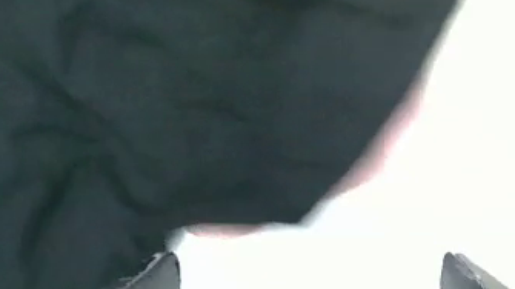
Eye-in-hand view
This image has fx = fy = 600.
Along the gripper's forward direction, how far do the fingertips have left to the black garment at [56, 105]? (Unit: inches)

4.1 in

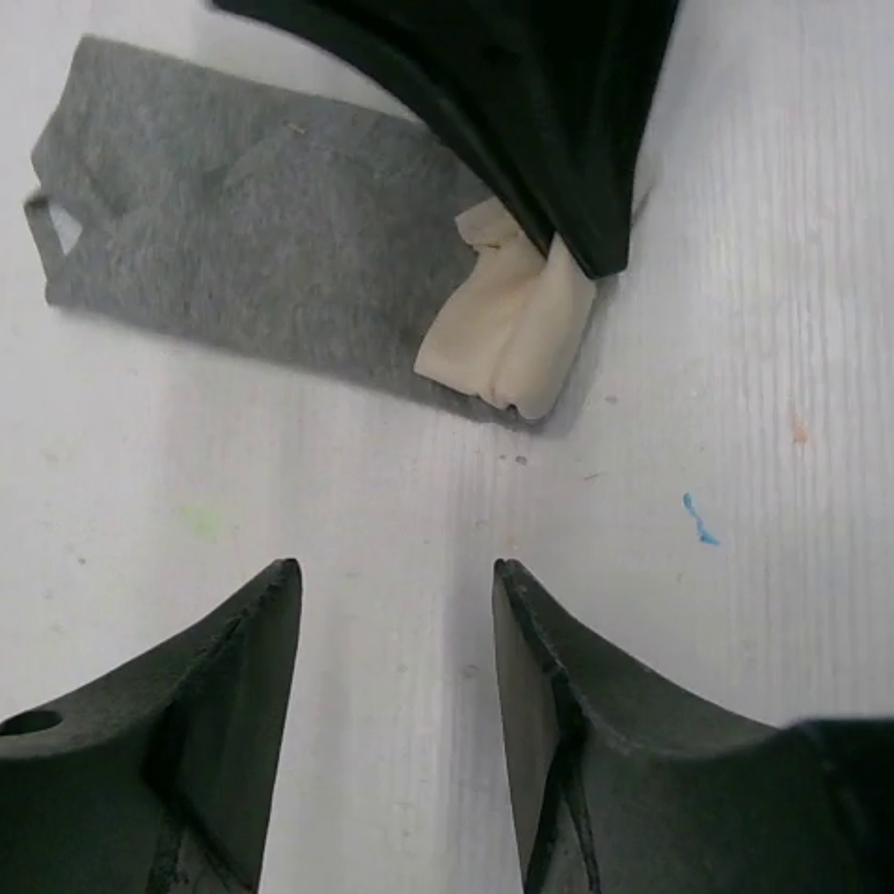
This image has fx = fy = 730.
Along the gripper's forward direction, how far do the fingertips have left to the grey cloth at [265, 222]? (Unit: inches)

5.7 in

